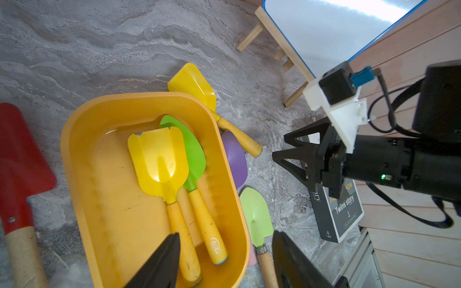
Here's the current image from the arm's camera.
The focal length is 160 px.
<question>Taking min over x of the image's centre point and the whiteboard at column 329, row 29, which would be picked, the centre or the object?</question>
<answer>The centre</answer>
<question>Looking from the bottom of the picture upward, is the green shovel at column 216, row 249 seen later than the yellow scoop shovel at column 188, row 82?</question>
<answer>No</answer>
